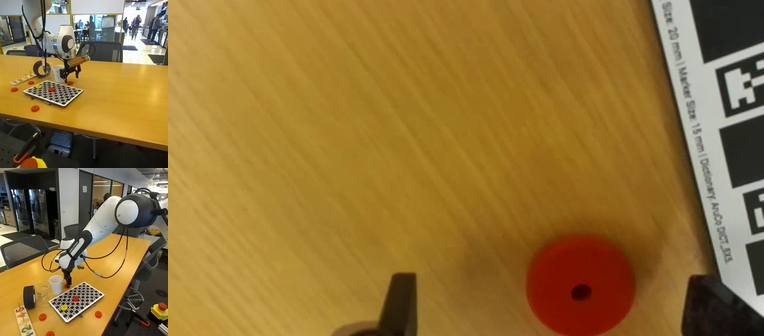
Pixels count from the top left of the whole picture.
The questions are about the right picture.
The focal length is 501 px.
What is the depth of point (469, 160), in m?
0.169
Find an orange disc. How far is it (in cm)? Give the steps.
Pixel: (581, 268)
Edge pixels: (526, 286), (635, 286)
Size in pixels = 635 - 526 = 109 px
True size ~ 3.7 cm
Distance = focal length * true size / size in pixels = 501 * 3.7 / 109 = 17.0 cm
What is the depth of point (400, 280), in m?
0.147
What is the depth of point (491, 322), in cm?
18.9
